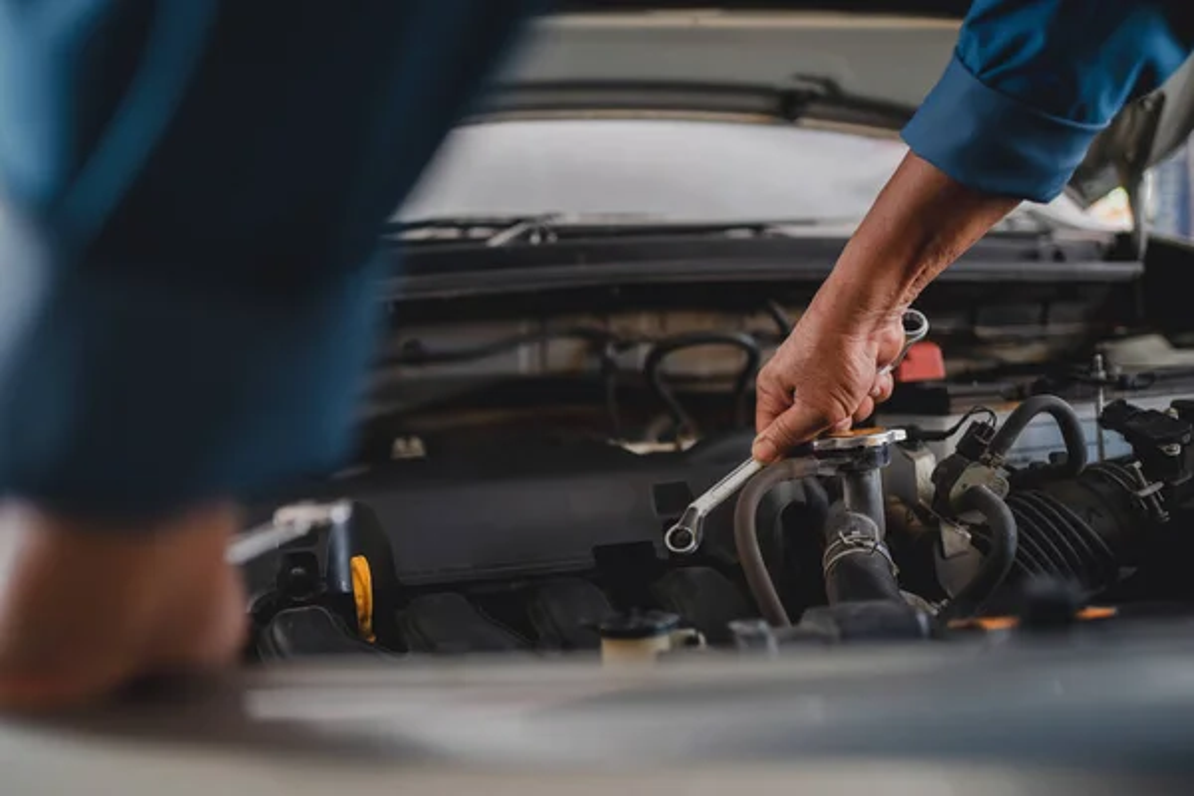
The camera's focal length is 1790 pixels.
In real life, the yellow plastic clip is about 0.2 ft long.
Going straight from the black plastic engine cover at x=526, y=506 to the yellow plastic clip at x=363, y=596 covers 0.5 ft.
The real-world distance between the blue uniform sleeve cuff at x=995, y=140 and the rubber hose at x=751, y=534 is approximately 1.1 ft.
